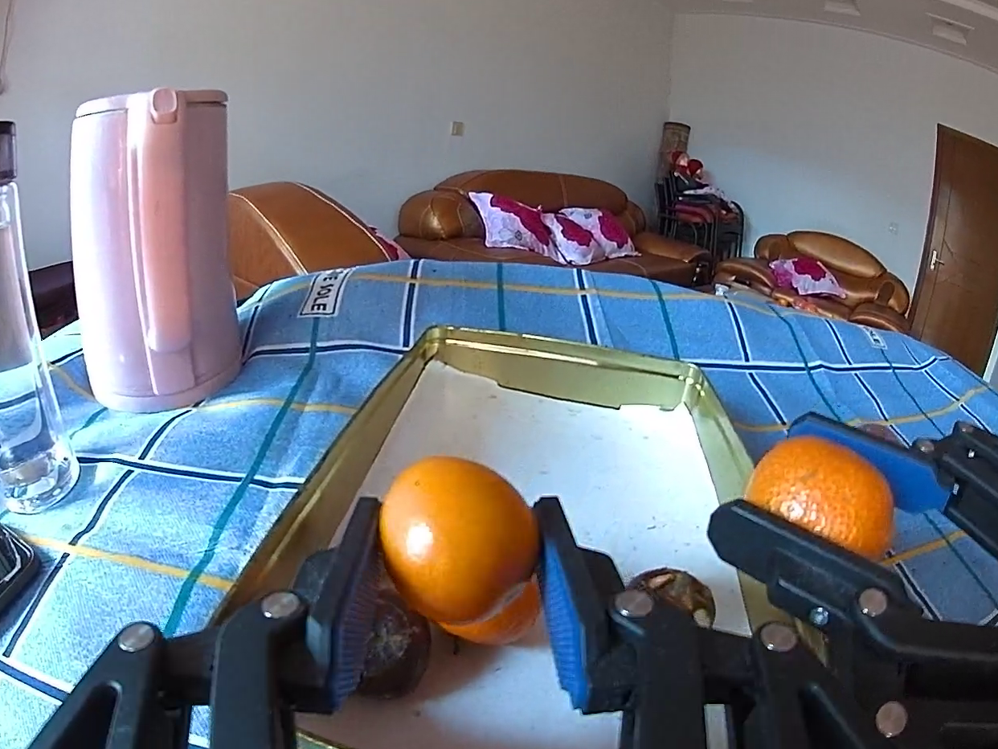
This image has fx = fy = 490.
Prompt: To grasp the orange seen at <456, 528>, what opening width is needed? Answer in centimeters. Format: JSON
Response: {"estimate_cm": 3.3}

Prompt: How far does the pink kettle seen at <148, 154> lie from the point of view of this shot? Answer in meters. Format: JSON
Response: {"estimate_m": 0.199}

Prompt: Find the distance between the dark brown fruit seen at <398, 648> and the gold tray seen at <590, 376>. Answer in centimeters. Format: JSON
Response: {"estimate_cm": 24.0}

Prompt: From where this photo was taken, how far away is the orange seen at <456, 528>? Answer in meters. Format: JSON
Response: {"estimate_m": 0.095}

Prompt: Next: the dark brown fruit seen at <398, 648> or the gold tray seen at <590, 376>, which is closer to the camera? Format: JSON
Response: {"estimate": "dark brown fruit"}

